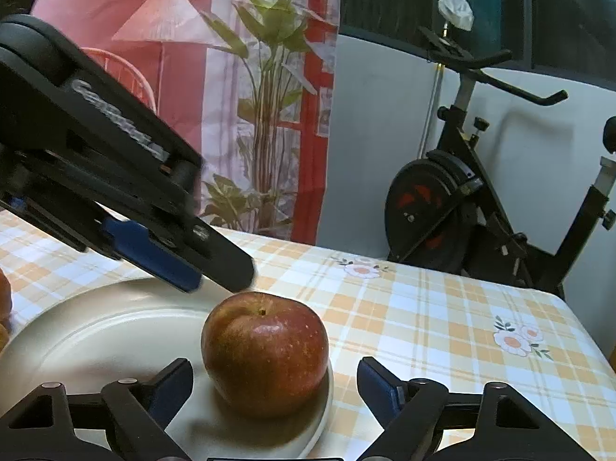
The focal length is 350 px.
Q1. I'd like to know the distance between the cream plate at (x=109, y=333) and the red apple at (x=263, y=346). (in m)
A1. ~0.134 m

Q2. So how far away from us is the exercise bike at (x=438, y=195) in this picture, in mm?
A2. ~1093 mm

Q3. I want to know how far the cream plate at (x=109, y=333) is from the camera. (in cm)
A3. ~22.3 cm

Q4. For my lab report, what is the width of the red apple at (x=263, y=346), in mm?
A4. ~59 mm

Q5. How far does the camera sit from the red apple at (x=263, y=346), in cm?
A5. ~14.7 cm

